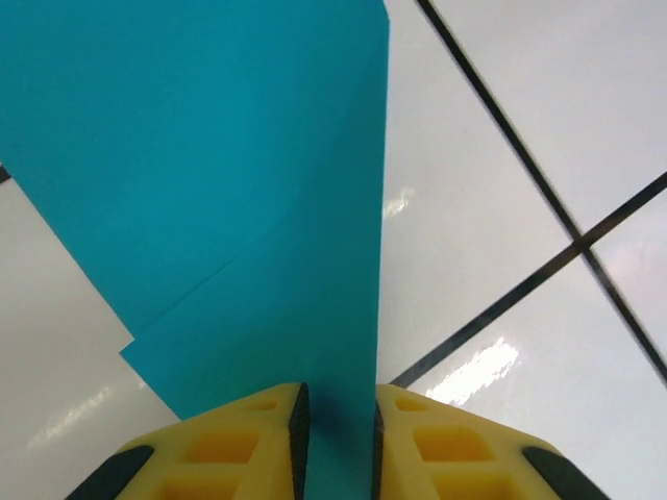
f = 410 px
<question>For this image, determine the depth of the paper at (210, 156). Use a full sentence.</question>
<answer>From where the picture was taken, the paper at (210, 156) is about 10.6 cm away.</answer>
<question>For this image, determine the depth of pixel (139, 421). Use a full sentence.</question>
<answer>From where the picture was taken, pixel (139, 421) is about 10.2 cm away.</answer>
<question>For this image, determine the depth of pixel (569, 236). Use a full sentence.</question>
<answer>From where the picture was taken, pixel (569, 236) is about 11.8 cm away.</answer>
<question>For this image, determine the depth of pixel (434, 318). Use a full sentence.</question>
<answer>From where the picture was taken, pixel (434, 318) is about 11.2 cm away.</answer>
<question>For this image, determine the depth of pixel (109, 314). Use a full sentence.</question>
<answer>From where the picture was taken, pixel (109, 314) is about 10.2 cm away.</answer>
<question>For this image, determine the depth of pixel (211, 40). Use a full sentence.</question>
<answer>From where the picture was taken, pixel (211, 40) is about 10.5 cm away.</answer>
